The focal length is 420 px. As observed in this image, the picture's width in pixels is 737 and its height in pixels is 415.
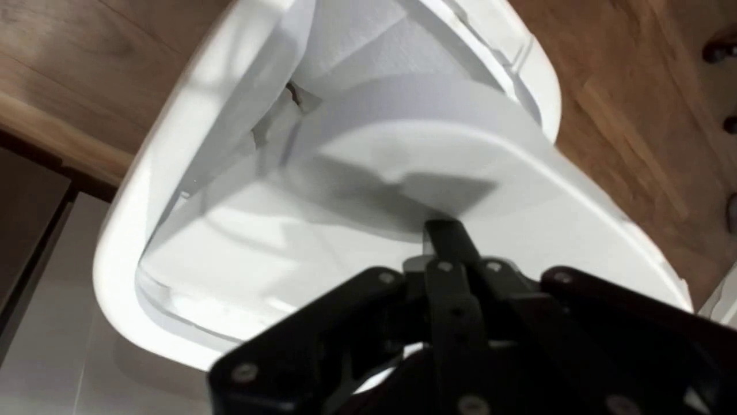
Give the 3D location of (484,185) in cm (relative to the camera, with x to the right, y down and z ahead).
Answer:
(4.2, -0.9, 15.8)

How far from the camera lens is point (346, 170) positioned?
0.154 meters

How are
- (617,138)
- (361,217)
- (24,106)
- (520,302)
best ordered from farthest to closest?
(617,138) > (24,106) > (361,217) > (520,302)

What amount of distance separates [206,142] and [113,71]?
618 mm

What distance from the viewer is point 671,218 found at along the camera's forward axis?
1.710 metres

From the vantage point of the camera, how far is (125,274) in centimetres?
28.9

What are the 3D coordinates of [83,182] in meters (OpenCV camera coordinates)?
(-0.521, -0.049, 0.766)

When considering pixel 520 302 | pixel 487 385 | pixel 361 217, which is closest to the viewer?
pixel 487 385

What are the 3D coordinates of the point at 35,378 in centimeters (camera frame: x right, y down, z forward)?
(-26.0, 13.1, 32.8)

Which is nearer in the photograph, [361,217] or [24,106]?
[361,217]

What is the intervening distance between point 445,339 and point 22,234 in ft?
1.863

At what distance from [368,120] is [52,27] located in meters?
0.813

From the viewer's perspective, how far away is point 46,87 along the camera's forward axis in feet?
2.368

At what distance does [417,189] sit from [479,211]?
0.027 metres

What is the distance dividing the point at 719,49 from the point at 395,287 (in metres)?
1.767

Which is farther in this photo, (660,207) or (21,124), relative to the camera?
(660,207)

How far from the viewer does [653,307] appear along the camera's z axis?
10.7 centimetres

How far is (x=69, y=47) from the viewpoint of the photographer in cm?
71.8

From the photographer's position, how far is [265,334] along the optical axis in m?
0.097

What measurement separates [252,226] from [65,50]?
76.2cm

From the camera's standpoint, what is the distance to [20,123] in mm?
723

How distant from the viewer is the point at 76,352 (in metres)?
0.374

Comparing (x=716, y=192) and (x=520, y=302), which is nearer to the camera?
(x=520, y=302)
